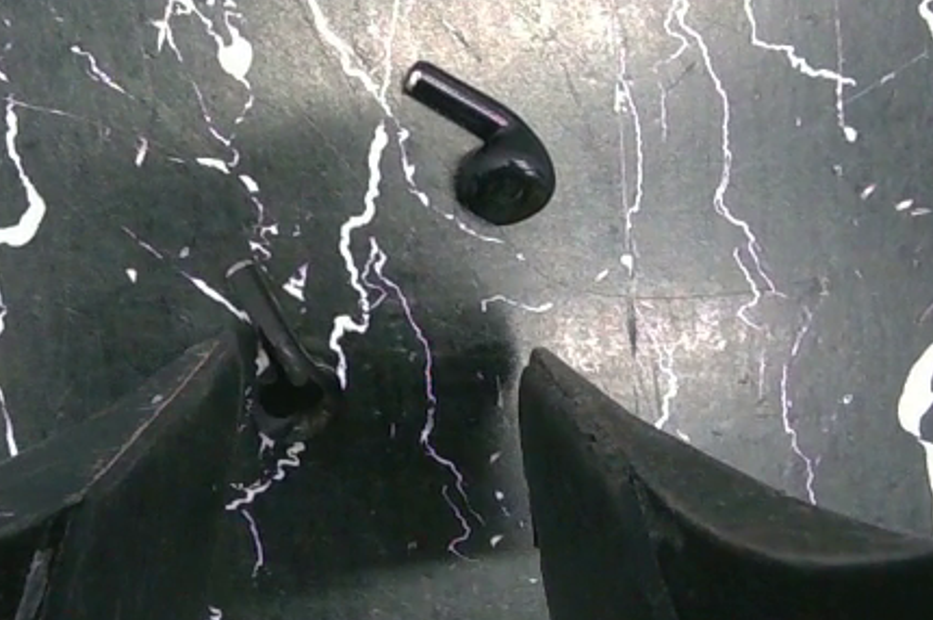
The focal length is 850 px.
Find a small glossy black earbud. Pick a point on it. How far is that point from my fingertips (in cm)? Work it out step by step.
Where the fingertips would meet: at (375, 358), depth ≈ 14.9 cm
Small glossy black earbud: at (504, 178), depth ≈ 14.3 cm
Forward = object depth - fingertip depth = 14.3 - 14.9 = -0.6 cm
Right of the fingertips ≈ 2.2 cm
Down from the fingertips ≈ -3.1 cm
Straight-line distance = √(forward² + right² + down²) = √((-0.6)² + 2.2² + (-3.1)²) = 3.8 cm
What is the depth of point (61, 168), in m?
0.149
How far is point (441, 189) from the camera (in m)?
0.154
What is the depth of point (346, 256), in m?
0.154
